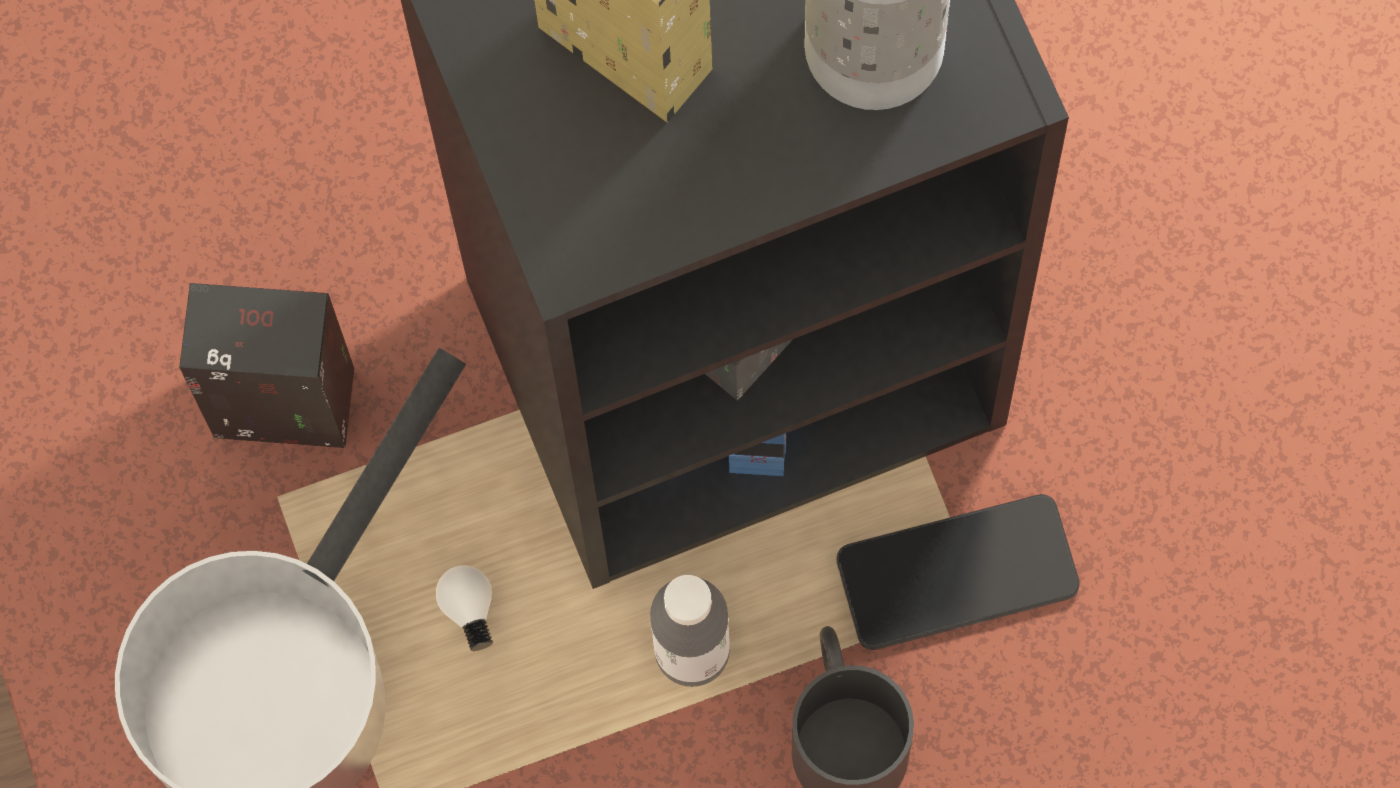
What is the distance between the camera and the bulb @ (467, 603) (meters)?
2.64 metres.
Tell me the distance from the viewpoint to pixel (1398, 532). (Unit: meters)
2.68 metres.
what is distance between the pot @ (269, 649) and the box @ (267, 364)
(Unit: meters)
0.22 metres.
